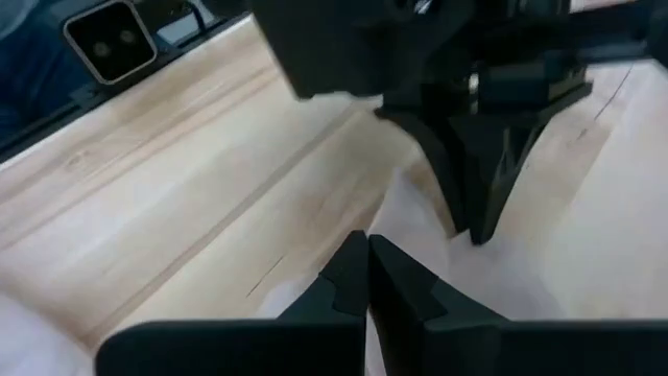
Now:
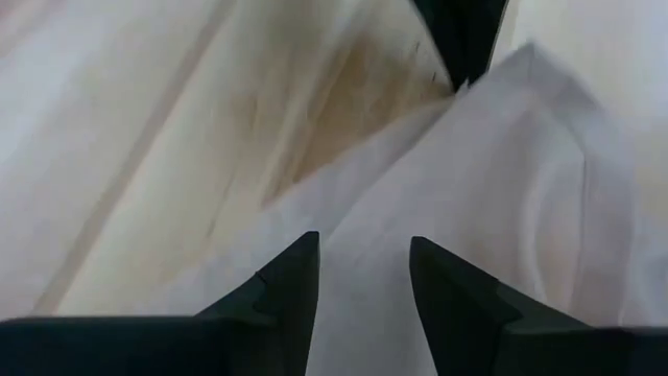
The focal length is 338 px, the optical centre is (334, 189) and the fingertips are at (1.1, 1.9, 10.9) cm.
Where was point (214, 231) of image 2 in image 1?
[251, 290]
